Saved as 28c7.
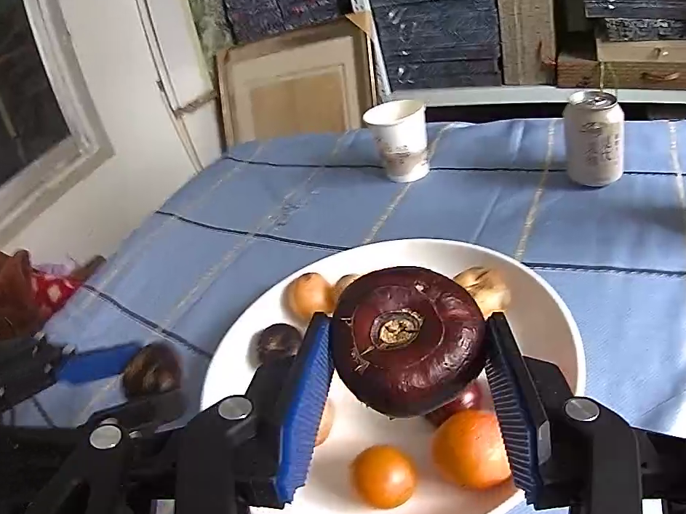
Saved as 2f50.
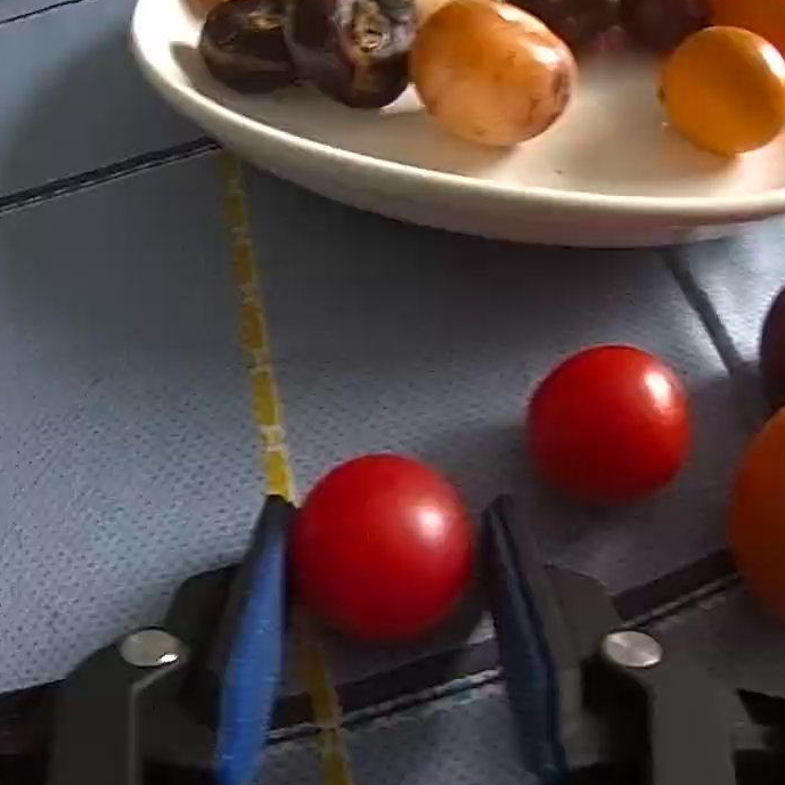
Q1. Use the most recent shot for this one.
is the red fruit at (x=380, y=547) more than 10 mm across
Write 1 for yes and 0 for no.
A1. 1

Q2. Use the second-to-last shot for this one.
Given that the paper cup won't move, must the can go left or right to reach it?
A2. Left

